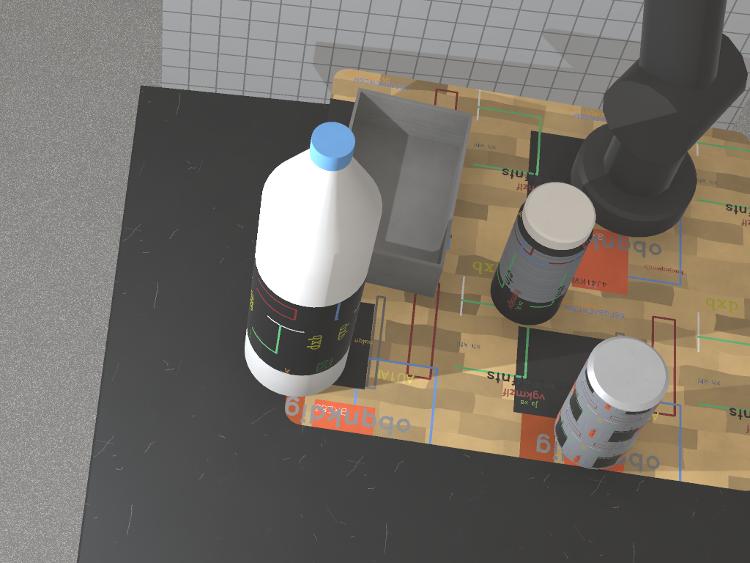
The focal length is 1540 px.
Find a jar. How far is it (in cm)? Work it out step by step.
Pixel: (543, 253)
Edge pixels: (508, 237), (576, 269)
Size in the image = √((576 - 508)² + (269 - 237)²) = 75 px
Real size ≈ 6.3 cm
Distance = focal length × real size / size in the image = 1540 × 6.3 / 75 = 129.4 cm
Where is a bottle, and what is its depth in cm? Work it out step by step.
Pixel: (310, 265)
Edge pixels: (256, 252), (368, 265)
Size in the image = √((368 - 256)² + (265 - 252)²) = 113 px
Real size ≈ 8.5 cm
Distance = focal length × real size / size in the image = 1540 × 8.5 / 113 = 115.8 cm
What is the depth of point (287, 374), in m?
1.260
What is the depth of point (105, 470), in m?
1.239
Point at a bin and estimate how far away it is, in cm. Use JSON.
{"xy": [410, 184], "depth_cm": 141.2}
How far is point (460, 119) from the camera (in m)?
1.405
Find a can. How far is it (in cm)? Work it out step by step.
Pixel: (611, 402)
Edge pixels: (576, 380), (645, 425)
Size in the image = √((645 - 576)² + (425 - 380)²) = 82 px
Real size ≈ 6.5 cm
Distance = focal length × real size / size in the image = 1540 × 6.5 / 82 = 122.1 cm
